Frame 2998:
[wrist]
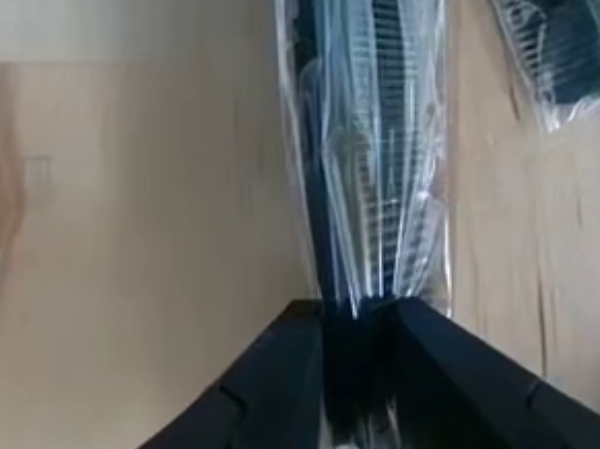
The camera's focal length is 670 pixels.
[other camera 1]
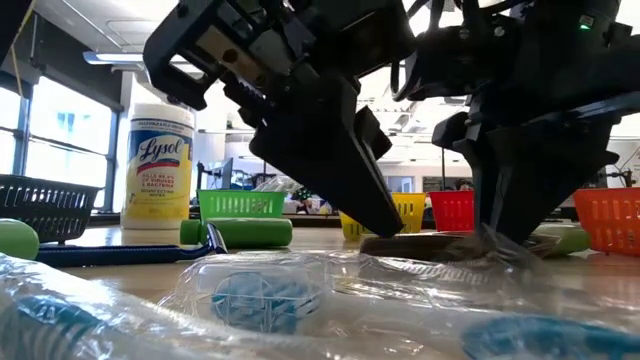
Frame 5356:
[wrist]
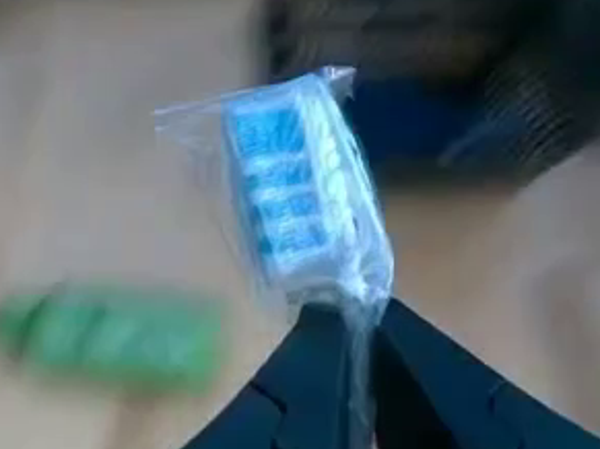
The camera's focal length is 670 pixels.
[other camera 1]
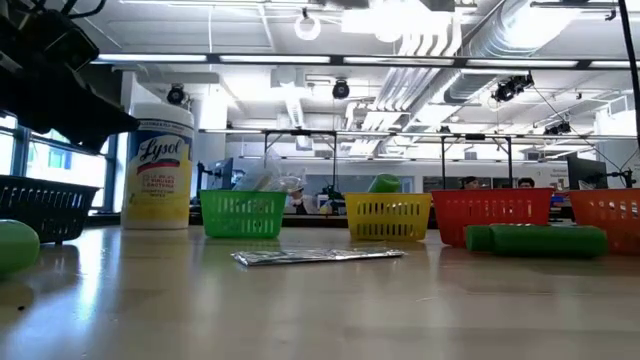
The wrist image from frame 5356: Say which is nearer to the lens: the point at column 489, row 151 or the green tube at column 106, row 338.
The green tube at column 106, row 338.
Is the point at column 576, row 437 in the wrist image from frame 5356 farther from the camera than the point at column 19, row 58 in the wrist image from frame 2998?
Nope.
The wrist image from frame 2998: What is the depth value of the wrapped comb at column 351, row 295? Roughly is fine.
10 centimeters.
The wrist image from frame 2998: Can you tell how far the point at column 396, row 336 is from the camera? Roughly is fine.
10 centimeters.
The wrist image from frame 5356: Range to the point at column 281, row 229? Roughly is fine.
11 centimeters.
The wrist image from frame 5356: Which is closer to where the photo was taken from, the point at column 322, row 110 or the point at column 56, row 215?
The point at column 322, row 110.
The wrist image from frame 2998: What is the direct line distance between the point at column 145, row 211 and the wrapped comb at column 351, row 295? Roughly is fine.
3 centimeters.
